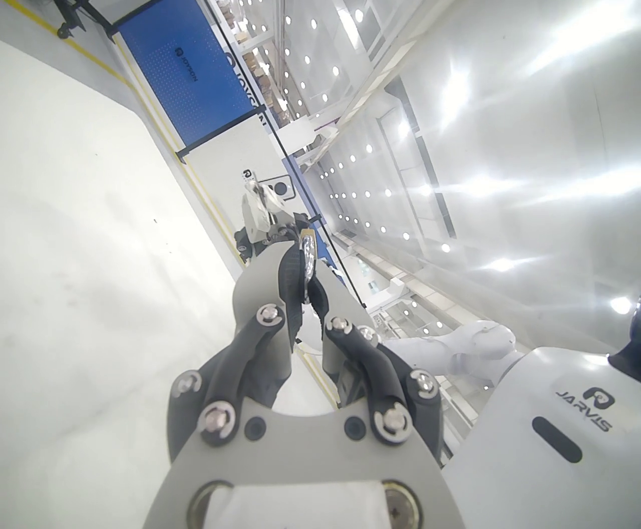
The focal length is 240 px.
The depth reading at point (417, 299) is 633 cm.
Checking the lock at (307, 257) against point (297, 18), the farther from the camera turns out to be point (297, 18).
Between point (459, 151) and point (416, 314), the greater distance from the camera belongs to point (416, 314).
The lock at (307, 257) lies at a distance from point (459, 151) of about 485 cm.
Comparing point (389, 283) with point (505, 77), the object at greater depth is point (389, 283).
